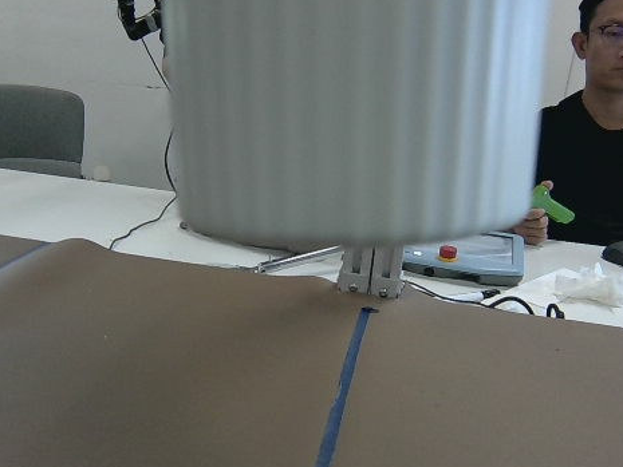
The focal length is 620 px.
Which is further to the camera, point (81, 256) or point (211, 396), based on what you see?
point (81, 256)

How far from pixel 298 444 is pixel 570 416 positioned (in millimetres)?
221

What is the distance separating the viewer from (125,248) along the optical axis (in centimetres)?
105.2

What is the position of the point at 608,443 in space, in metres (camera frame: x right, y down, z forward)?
(0.217, 0.154, 0.450)

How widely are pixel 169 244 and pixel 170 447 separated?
72.1cm

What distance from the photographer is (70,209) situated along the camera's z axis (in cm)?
124.3

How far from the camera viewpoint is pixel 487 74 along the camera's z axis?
20.4 cm

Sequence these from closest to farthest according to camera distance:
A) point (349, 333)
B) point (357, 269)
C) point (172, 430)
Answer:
1. point (172, 430)
2. point (349, 333)
3. point (357, 269)

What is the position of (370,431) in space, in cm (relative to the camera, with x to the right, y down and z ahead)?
(4.2, 14.2, 43.8)

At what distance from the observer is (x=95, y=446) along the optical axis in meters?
0.395

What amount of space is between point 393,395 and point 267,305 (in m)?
0.188

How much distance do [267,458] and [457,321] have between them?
0.971ft

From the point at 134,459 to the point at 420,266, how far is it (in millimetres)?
720

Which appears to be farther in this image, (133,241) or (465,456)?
(133,241)

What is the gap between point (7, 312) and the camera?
56.5cm

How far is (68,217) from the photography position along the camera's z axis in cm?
119.4

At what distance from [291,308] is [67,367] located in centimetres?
22.6

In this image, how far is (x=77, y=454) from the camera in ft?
1.266

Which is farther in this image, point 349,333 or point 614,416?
point 349,333

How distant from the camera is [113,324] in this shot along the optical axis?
0.562 metres

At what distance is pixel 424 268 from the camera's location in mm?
1036

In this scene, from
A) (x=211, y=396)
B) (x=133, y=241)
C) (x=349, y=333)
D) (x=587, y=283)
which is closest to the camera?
(x=211, y=396)

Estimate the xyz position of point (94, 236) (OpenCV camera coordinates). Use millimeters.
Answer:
(-389, 5, 1103)
